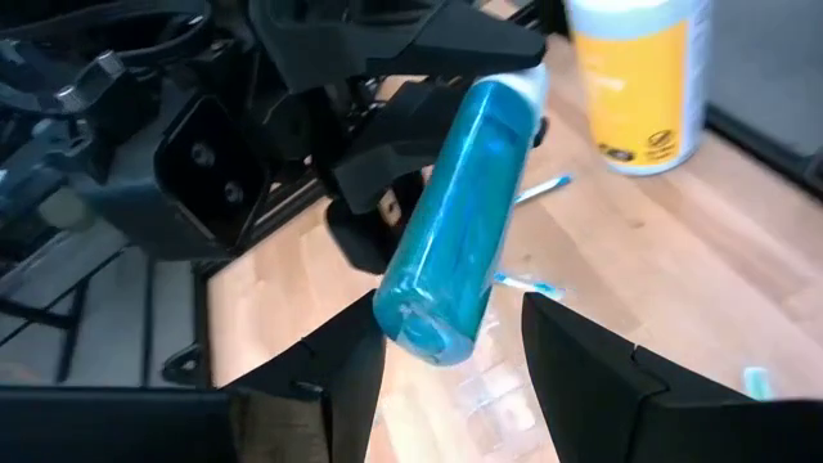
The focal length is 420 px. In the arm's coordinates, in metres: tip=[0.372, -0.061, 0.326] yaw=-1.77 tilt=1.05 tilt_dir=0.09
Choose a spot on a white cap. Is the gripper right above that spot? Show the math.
White cap: pixel (527, 81)
Going straight down, the gripper lands at: (453, 308)
Offset right in the picture ≈ 0.033 m
Offset up in the picture ≈ 0.054 m
Picture right, in the arm's axes = (cos(yaw), sin(yaw)) = (cos(-1.77), sin(-1.77)) = (-0.198, -0.980)
Picture up, in the arm's axes = (-sin(yaw), cos(yaw)) = (0.980, -0.198)
Move = offset right × picture right + offset up × picture up = 0.033 × (-0.198, -0.980) + 0.054 × (0.980, -0.198) = (0.046, -0.043) m
Target = tip + move = (0.372, -0.061) + (0.046, -0.043) = (0.418, -0.104) m
Distance to move = √(0.046² + (-0.043)²) = 0.063 m
Lined up (within 0.02 m)? 0.063 ≥ 0.02, so no
